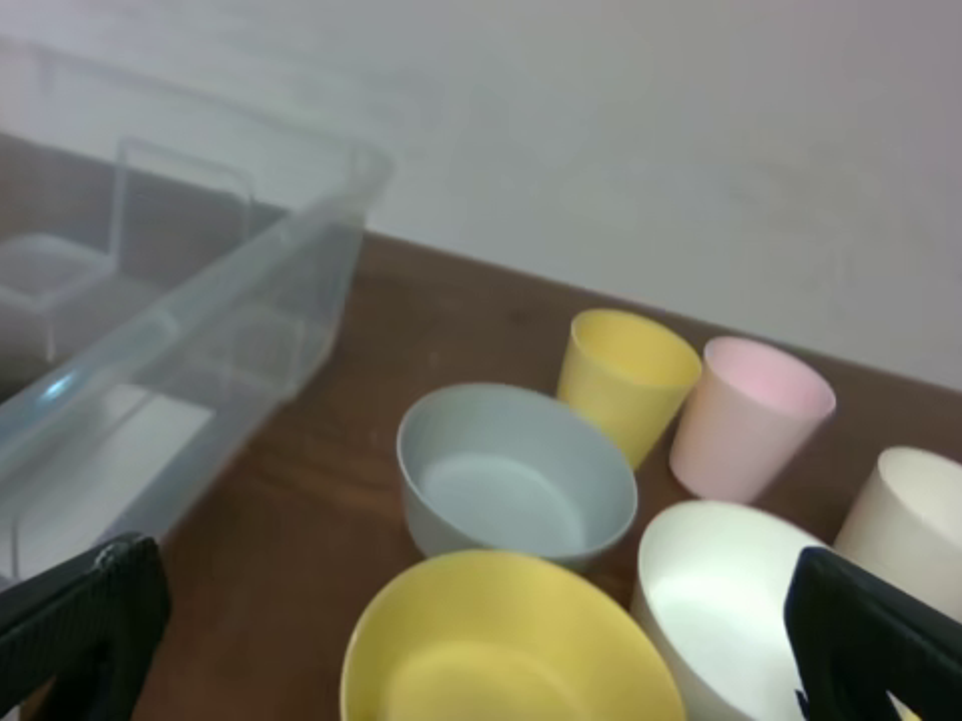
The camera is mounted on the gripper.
On screen, must the yellow bowl near [494, 639] move down or up to reach the yellow cup near [644, 391]?
Up
To end up at the yellow bowl near [494, 639], should the yellow cup near [644, 391] be nudged left or right?
Left
The pale grey bowl near [520, 477] is fixed in place; which horizontal direction should the pink cup near [760, 403] be shifted to reach it?
Left
Hey, can you tell me if the yellow cup near [644, 391] is wider than 5 cm? Reply YES or NO.
YES
If the robot picked up the pink cup near [760, 403] and carried it over to the yellow bowl near [494, 639], would it move up or down in the image?
Down
To head to the pale grey bowl near [520, 477], should the yellow bowl near [494, 639] move down or up in the image?
Up
